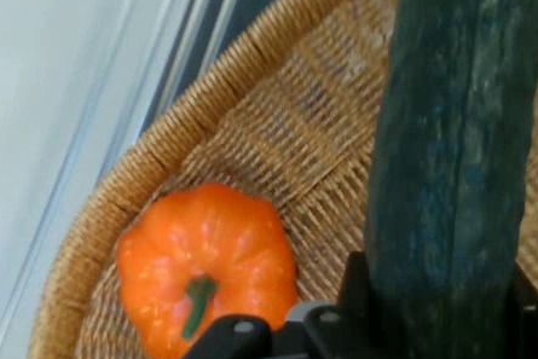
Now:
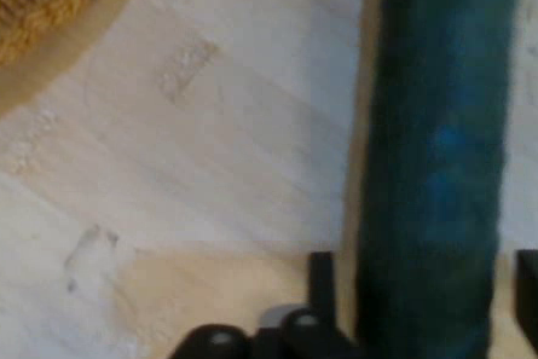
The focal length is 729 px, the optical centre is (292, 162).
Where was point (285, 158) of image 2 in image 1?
out of view
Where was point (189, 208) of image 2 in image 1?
out of view
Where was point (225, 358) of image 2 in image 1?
on the gripper
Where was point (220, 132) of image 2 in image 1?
out of view
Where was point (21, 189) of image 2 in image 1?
out of view
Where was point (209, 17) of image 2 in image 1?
out of view
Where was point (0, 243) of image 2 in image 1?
out of view
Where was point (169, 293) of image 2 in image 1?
out of view
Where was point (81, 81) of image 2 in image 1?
out of view
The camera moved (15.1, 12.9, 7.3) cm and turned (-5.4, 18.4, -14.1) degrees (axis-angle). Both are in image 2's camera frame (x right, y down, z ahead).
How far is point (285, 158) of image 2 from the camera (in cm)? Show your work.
Same point in image 1: out of view, so can't triangulate
Estimated depth ≈ 23.3 cm
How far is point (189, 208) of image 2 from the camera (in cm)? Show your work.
Same point in image 1: out of view, so can't triangulate
Estimated depth ≈ 23.2 cm
